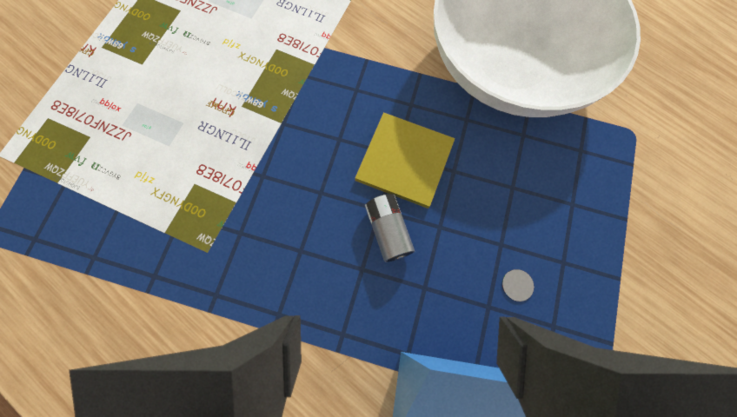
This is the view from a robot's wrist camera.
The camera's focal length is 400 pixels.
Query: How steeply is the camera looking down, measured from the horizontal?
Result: 74°
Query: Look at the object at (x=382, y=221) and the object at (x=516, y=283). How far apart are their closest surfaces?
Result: 77 mm
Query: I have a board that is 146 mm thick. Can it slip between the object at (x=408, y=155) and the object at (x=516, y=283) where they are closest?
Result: Nope
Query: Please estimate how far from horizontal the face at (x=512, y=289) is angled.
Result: 0°
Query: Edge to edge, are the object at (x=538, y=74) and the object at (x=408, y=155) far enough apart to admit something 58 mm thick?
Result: Nope
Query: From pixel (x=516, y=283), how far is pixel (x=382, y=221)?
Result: 122 mm
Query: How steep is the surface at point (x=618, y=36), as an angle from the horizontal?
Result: 68°
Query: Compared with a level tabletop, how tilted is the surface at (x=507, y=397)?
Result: 63°
